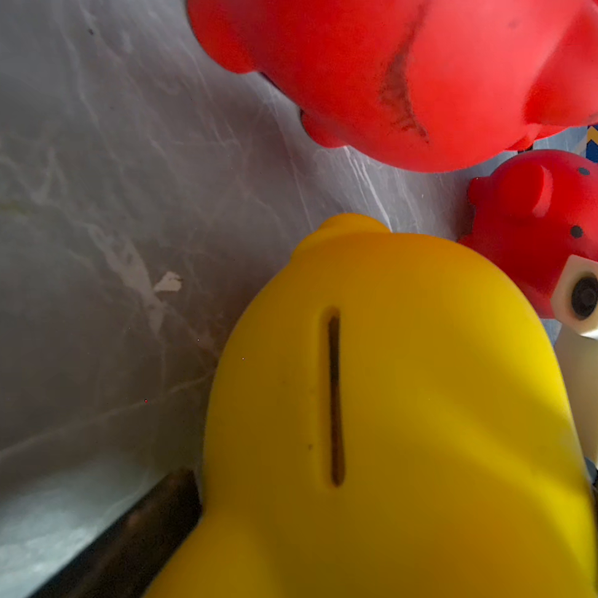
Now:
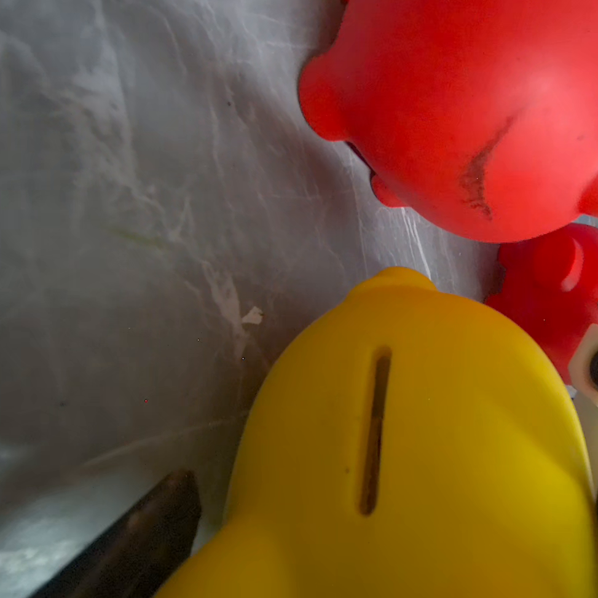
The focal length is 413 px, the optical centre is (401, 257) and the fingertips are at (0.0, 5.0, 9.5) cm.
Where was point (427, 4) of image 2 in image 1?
out of view
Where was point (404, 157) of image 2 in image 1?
[312, 75]
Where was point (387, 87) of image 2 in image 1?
out of view
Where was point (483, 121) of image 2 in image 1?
[391, 14]
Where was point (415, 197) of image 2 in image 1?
[339, 126]
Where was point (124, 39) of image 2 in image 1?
out of view
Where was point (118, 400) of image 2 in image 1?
out of view
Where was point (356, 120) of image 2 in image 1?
[258, 40]
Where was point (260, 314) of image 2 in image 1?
[178, 279]
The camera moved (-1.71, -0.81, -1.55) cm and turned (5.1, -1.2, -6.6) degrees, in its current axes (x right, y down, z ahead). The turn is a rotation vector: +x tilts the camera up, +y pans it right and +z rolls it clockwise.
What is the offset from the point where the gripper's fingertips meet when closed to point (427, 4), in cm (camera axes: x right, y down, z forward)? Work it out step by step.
Same point in image 1: out of view, so can't triangulate
Depth by eye ≈ 10.9 cm
Right of the camera ≈ 0.7 cm
Down from the camera ≈ -6.3 cm
From the fingertips = (right, down, depth) - fingertips = (0.7, -6.3, 10.9) - (0.0, 5.0, 9.5) = (0.7, -11.3, 1.4) cm
Between the fingers? no
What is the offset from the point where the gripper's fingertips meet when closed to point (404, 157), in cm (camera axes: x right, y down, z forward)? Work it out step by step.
Same point in image 1: (312, 75)
Lens distortion: small
With the camera's turn undone = (312, 75) rotated by (-5.1, 1.2, 6.6) degrees = (343, 110)
Disparity in x = 343 - 404 = -61 px
Pixels from centre = 343 - 401 = -58 px
Depth = (focal length * move right - pixels from centre * move ahead) / disparity = (413 * (-1.71) - (-58) * (-1.55)) / (-61) = (-706.23 - 89.9) / (-61) = -796.13 / (-61) = 13.1 cm
Right of the camera = (x - centre x) * depth / focal length = (404 - 401) * 13.1 / 413 = 0.1 cm
Down from the camera = (y - centre y) * depth / focal length = (157 - 257) * 13.1 / 413 = -3.2 cm
From the fingertips = (right, down, depth) - fingertips = (0.1, -3.2, 13.1) - (0.0, 5.0, 9.5) = (0.1, -8.2, 3.6) cm
Between the fingers? no
